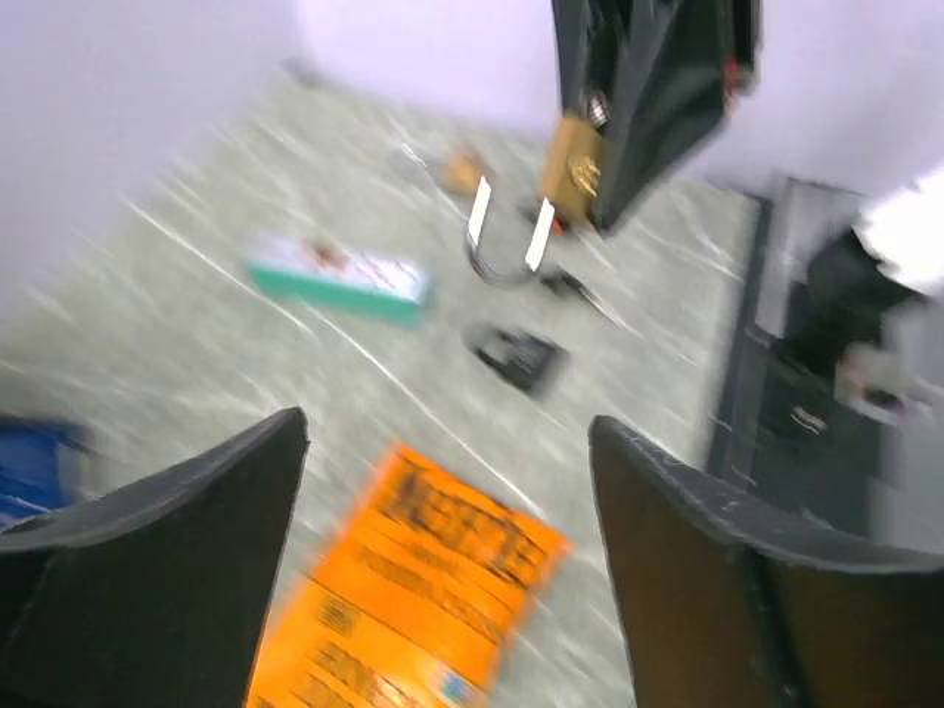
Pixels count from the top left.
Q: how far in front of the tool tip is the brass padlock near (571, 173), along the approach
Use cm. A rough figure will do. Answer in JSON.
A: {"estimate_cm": 10}
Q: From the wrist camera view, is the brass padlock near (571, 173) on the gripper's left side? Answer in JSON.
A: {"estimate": false}
